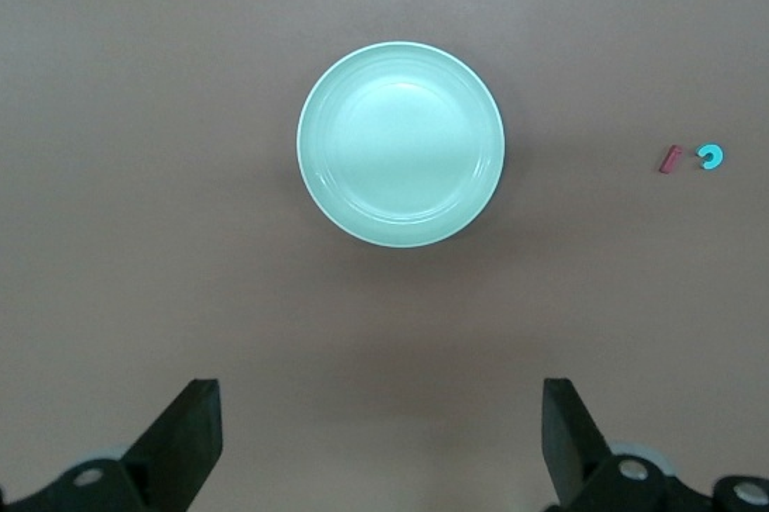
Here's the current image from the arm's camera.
how far away is the plate near (399, 128) from the camera in this shot
(in centimeters) A rough figure will do. Number only. 54
Per the end effector's camera, does it need to go up or down to point at the plate near (399, 128)? up
